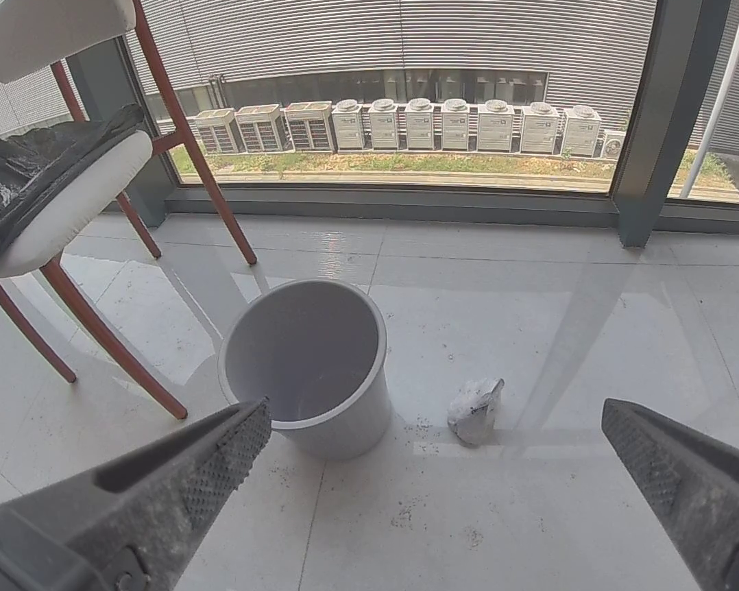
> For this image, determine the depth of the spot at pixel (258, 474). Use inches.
~22.5 inches
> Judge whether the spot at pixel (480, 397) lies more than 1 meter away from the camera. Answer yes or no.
no
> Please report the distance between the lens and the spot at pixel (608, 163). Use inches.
~28.9 inches
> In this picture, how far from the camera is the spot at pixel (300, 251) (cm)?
~92.2 centimeters
